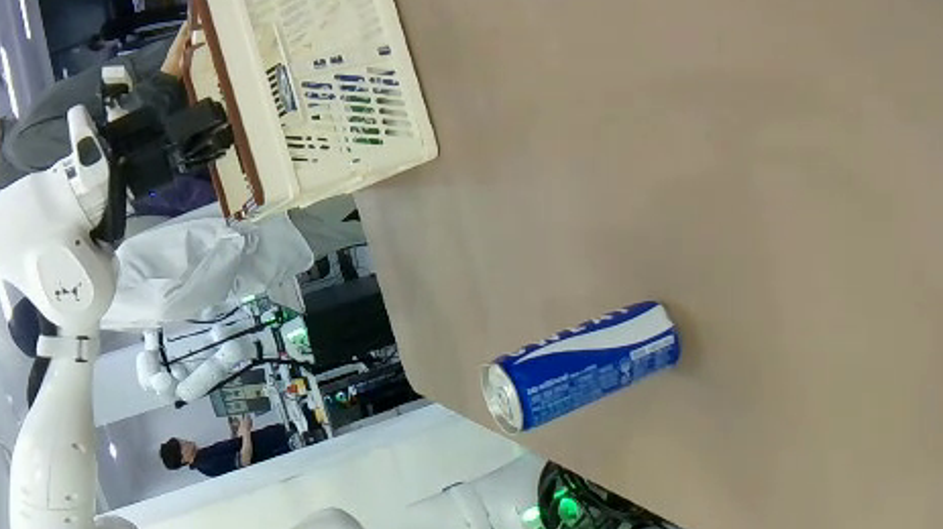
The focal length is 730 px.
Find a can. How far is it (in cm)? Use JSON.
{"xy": [591, 361], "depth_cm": 46.2}
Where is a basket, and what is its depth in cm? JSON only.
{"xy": [298, 45], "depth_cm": 70.3}
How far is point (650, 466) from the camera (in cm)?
55.8
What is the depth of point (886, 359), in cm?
30.3
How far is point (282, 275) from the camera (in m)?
2.099
